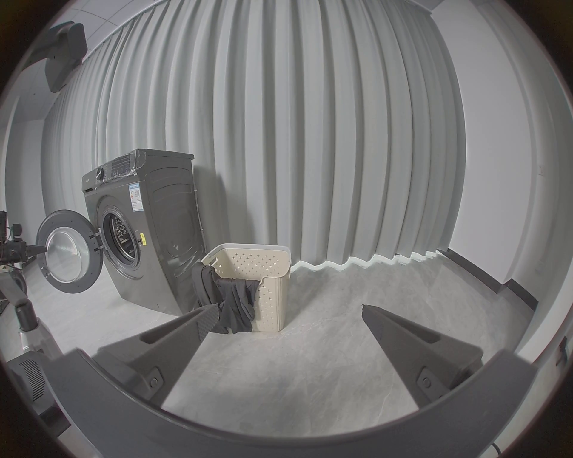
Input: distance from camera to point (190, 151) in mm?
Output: Around 901 mm.
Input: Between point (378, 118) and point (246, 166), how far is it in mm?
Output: Around 976 mm.
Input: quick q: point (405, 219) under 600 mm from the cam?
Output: No.
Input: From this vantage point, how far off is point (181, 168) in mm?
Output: Around 691 mm.
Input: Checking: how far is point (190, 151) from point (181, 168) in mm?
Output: Around 320 mm.
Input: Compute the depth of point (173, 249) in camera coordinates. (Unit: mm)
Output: Around 656 mm.
